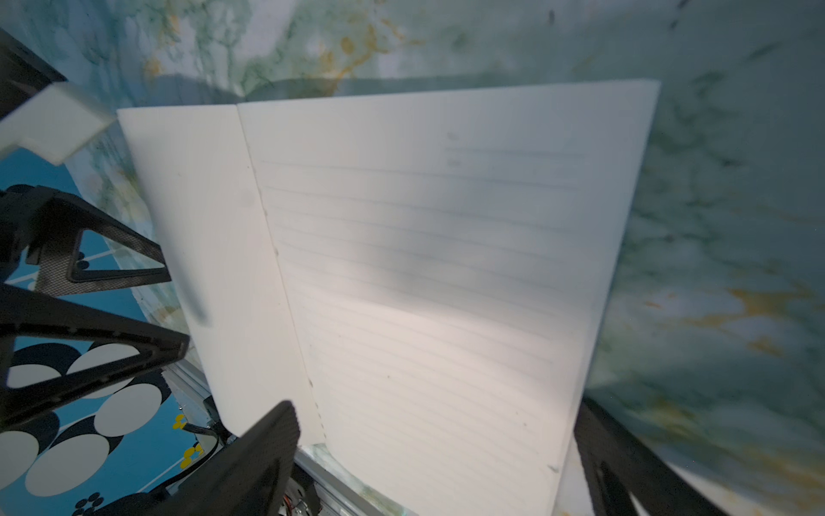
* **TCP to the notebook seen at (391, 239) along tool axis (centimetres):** 3.3
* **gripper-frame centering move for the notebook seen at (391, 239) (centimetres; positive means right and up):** [-1.3, 4.5]
